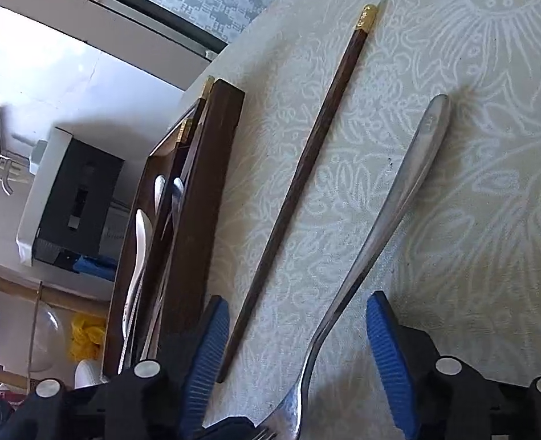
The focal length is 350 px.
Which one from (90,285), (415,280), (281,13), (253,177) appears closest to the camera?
(415,280)

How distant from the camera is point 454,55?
0.419ft

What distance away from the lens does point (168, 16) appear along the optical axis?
2.720 ft

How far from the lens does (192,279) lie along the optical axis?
0.235 metres

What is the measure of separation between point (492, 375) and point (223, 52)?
1.475ft

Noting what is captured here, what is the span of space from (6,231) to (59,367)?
57.4cm

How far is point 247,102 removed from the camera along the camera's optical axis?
29.2cm

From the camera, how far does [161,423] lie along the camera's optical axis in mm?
68

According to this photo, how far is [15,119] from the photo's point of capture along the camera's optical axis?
842 millimetres

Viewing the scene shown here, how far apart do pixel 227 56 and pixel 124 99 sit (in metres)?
0.500

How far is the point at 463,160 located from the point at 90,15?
84.4 centimetres

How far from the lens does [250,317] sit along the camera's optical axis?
0.189 m

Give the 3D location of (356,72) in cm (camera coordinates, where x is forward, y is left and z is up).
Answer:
(18.1, -4.7, 8.3)

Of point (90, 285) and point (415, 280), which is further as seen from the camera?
point (90, 285)

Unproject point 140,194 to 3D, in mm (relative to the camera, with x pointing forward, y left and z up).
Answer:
(396, 155, 30)

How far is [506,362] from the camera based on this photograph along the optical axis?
0.259ft

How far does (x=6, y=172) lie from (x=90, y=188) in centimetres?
38.0

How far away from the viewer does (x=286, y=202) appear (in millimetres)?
186

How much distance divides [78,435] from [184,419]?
2.9 centimetres

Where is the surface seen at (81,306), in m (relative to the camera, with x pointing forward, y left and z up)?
(1.151, 0.712, -0.324)

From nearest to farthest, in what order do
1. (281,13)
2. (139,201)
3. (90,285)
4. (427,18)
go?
(427,18) < (281,13) < (139,201) < (90,285)

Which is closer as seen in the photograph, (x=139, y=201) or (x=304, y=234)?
(x=304, y=234)

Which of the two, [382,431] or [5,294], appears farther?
[5,294]
